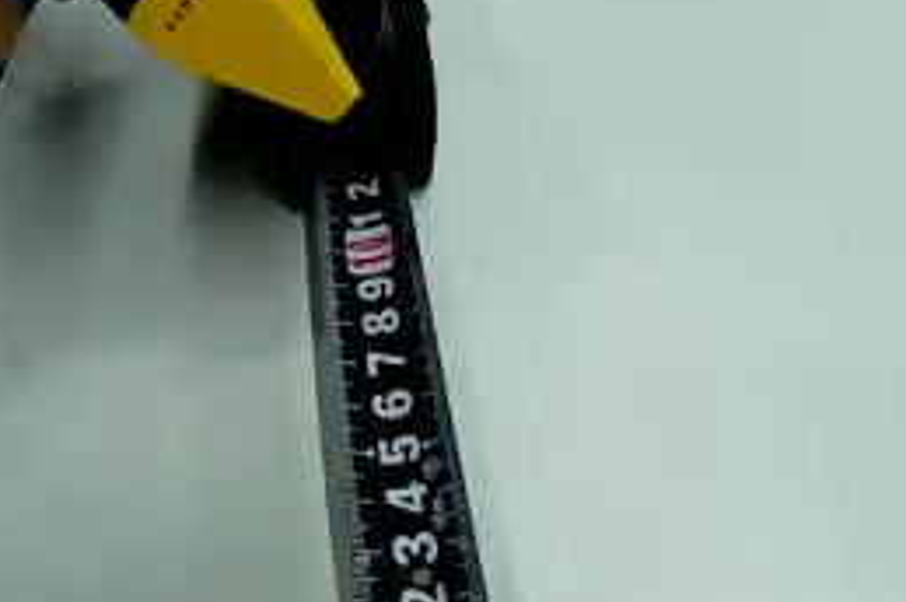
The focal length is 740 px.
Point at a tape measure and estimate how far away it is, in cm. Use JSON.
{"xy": [411, 575], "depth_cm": 12.4}
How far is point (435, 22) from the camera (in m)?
0.238
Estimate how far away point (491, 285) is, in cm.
17.6
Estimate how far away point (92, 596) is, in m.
0.139
